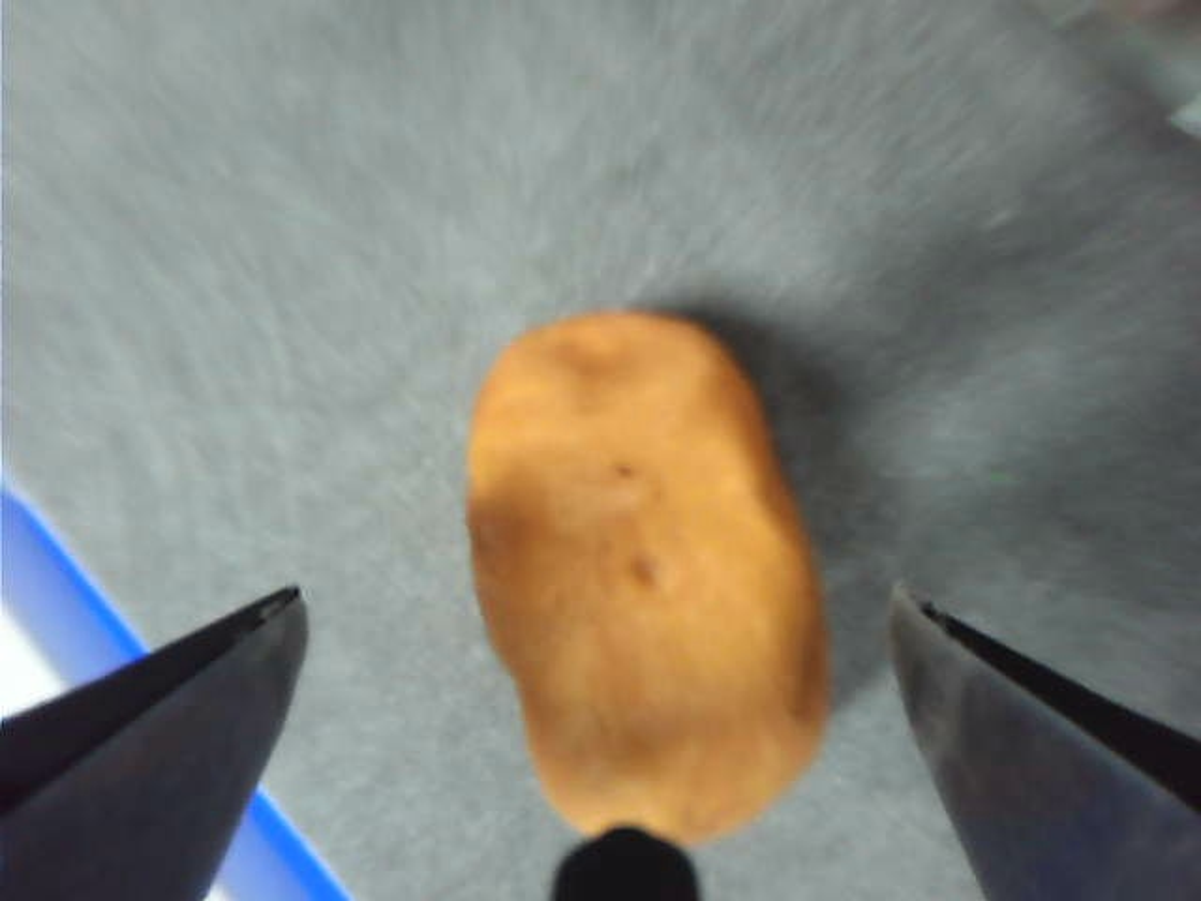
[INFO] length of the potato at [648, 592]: 9.2 cm
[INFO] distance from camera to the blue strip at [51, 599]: 20.5 cm
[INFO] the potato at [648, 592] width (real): 5.7 cm
